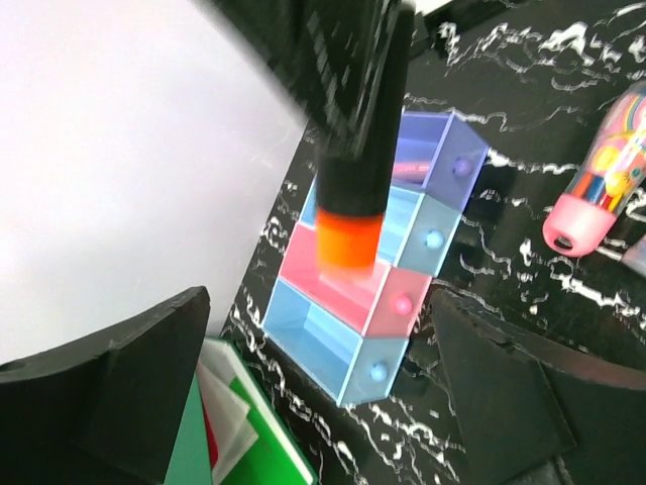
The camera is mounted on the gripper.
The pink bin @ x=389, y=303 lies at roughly 38.8 centimetres from the camera.
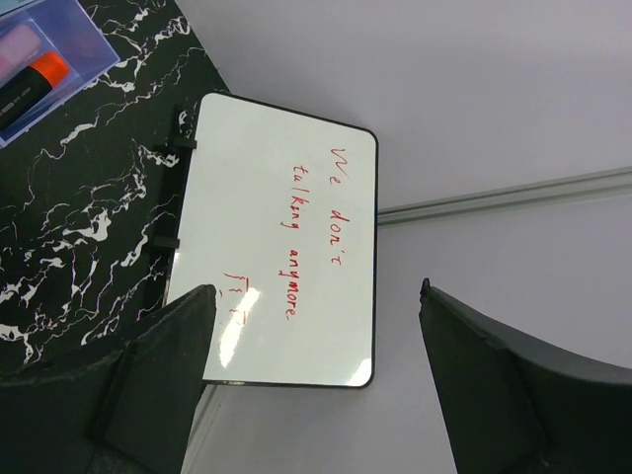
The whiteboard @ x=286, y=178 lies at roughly 58.9 centimetres from the camera.
